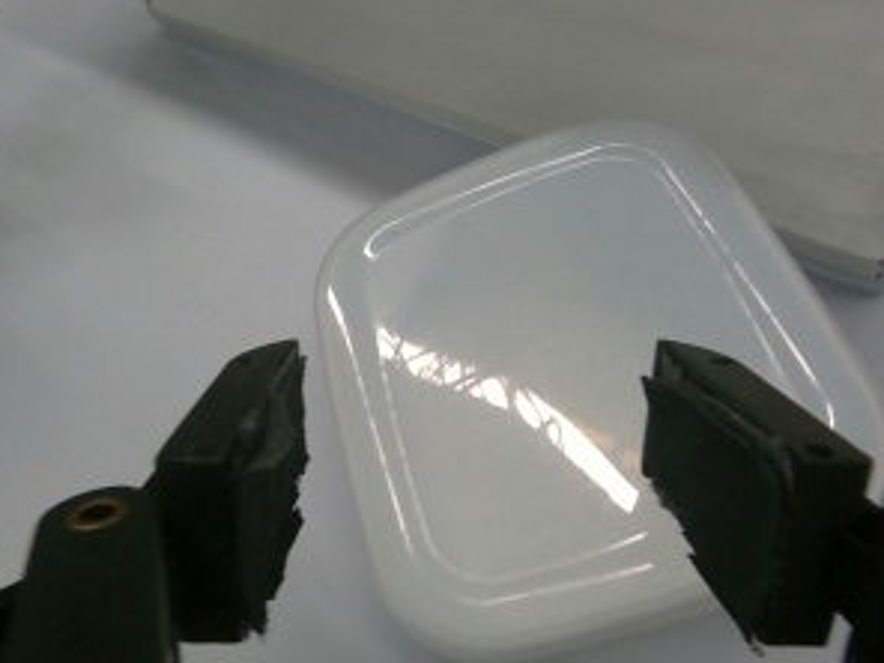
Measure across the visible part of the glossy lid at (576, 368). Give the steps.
Real size ≈ 12.5 cm
Edges: (489, 160), (680, 618)
Size in the image = √((680 - 489)² + (618 - 160)²) = 496 px
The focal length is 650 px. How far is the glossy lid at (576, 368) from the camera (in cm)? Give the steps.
Distance from the camera = focal length · real size / size in the image = 650 · 12.5 / 496 = 16.4 cm
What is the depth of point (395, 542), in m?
0.146
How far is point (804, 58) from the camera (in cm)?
23.0
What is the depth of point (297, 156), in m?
0.308
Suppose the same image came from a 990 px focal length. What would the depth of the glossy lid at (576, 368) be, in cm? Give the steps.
Distance from the camera = focal length · real size / size in the image = 990 · 12.5 / 496 = 24.9 cm
